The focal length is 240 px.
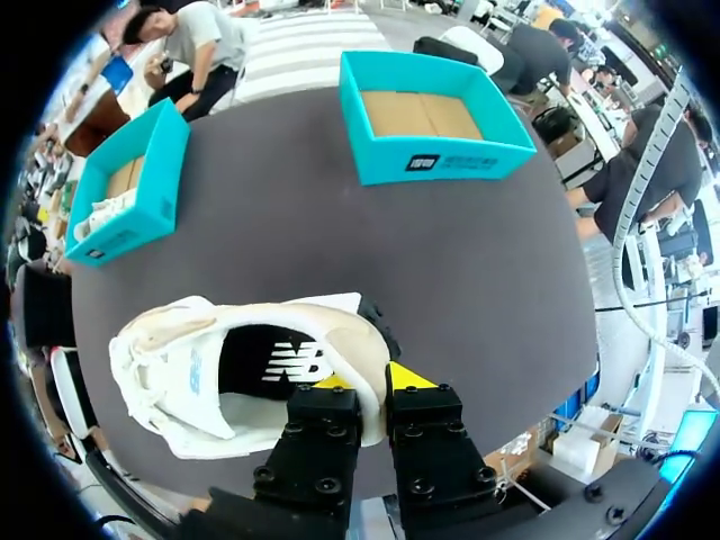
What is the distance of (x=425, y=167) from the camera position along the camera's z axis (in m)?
0.40

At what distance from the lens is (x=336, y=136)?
0.44m

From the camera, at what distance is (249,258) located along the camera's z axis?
38.1 centimetres

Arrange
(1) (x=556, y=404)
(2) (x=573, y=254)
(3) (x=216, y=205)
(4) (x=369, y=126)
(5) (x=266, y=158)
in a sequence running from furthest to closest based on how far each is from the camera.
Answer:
(2) (x=573, y=254)
(1) (x=556, y=404)
(5) (x=266, y=158)
(3) (x=216, y=205)
(4) (x=369, y=126)

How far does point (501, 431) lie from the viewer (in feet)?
1.34

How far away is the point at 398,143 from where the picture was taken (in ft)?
1.04

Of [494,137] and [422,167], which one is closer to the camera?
[422,167]

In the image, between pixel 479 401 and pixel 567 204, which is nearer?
pixel 479 401

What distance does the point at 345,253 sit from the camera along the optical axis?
1.352 ft

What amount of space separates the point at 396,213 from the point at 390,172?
79 mm

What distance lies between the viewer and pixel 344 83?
364 mm

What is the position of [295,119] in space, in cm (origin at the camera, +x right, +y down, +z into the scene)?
(-18.4, -36.0, 43.4)

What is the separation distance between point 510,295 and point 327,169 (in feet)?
1.52

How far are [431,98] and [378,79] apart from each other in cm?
16.3

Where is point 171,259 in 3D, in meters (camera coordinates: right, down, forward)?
(-0.417, -0.036, 0.350)

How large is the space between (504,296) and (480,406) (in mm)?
243

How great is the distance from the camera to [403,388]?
0.292 feet
